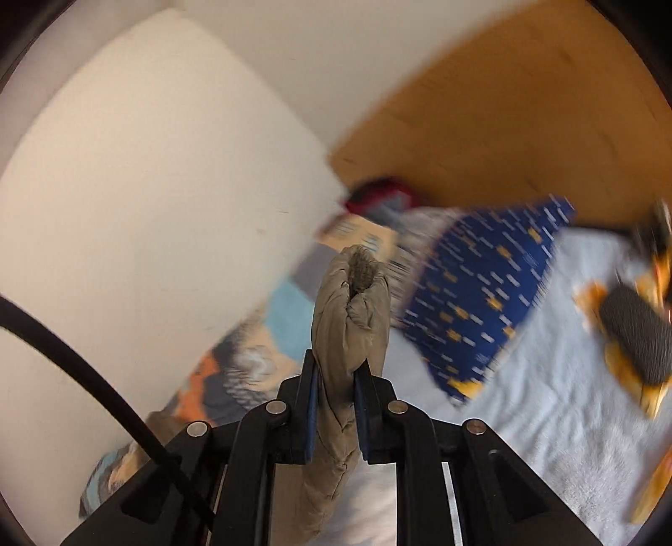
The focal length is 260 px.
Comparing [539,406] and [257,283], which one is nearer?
[539,406]

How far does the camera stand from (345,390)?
0.349ft

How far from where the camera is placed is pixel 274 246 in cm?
104.1

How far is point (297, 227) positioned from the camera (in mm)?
1058

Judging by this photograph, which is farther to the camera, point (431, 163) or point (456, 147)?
point (431, 163)

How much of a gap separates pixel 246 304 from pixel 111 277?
2.109 ft

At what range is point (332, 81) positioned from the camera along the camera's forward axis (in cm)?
64.4

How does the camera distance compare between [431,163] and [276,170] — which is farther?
[276,170]

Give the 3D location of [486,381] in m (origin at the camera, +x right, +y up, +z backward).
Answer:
(0.230, -0.141, -0.321)

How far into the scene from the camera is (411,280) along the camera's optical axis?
54.1 cm

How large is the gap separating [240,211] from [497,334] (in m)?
0.968

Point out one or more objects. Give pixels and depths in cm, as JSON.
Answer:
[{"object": "wooden headboard", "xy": [504, 126], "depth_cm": 32.8}, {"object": "blue star-print pillow", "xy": [483, 294], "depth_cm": 35.4}]

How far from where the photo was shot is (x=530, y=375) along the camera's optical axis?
0.268 metres

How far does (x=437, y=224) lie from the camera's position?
533 mm

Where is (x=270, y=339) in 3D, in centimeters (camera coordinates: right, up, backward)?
(-15.4, -12.9, -62.3)

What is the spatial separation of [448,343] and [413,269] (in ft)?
0.660

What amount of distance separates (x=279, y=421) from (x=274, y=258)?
3.325 ft

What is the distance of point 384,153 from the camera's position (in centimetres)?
68.9
